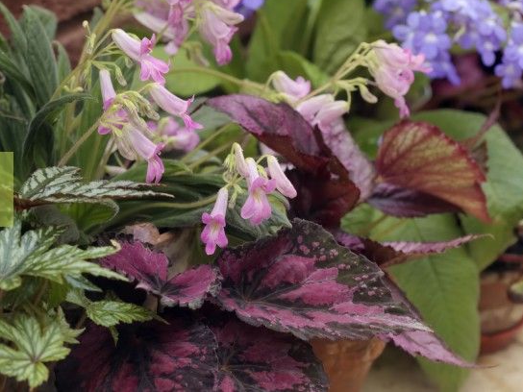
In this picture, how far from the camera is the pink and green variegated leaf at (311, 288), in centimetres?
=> Looks like 103.6 centimetres.
